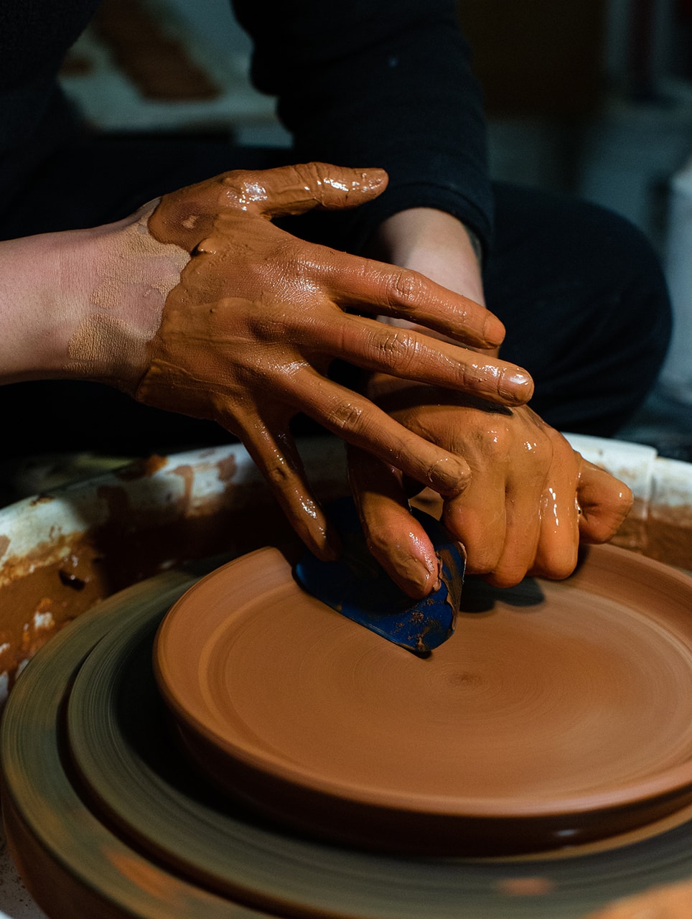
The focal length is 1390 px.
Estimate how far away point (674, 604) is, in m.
0.59
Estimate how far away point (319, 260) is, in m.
0.55
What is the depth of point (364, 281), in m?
0.54
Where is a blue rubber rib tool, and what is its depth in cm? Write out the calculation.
Position in the image: (380, 591)
Endpoints: (306, 551), (455, 614)
Size in pixels = √((455 − 306)² + (614 − 551)²) = 162 px
Actual size ≈ 6.8 cm
Depth = focal length × actual size ÷ size in pixels = 1390 × 6.8 ÷ 162 = 58.3 cm
